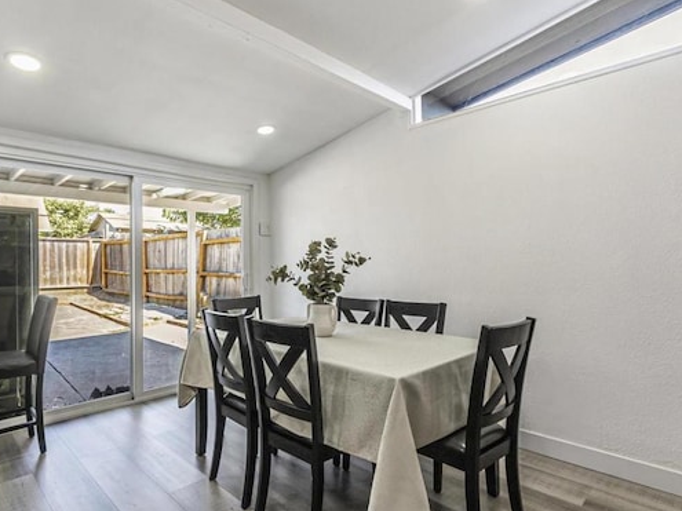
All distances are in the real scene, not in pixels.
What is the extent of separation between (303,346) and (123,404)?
2502 mm

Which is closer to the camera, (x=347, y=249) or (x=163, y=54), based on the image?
(x=163, y=54)

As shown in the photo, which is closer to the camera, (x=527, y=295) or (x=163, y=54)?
(x=163, y=54)

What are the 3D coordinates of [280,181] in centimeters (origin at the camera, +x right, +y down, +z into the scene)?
(-66, -79, 435)

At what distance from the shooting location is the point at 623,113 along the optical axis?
243 centimetres

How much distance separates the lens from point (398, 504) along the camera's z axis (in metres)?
1.41

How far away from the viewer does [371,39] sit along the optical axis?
2495 millimetres

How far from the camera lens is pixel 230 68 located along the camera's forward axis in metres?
2.50

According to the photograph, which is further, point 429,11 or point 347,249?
point 347,249

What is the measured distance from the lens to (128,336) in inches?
133

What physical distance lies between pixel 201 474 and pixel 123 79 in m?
2.35

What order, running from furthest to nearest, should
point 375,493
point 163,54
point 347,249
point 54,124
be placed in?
point 347,249 > point 54,124 > point 163,54 > point 375,493

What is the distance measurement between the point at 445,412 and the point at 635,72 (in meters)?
2.13

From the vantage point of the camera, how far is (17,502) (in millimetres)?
1912

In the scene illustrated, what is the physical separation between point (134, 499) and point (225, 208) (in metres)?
2.82

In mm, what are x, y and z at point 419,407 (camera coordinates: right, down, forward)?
(289, 569, 1568)

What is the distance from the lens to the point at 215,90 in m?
2.70

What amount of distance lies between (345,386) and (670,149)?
211cm

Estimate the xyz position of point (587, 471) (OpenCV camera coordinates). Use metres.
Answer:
(1.40, 1.24, 2.47)

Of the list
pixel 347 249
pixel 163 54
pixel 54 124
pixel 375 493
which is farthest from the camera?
pixel 347 249

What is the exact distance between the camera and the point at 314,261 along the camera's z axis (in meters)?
2.34

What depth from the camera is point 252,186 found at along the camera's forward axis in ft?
14.3

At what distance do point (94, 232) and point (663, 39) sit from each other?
3945 millimetres
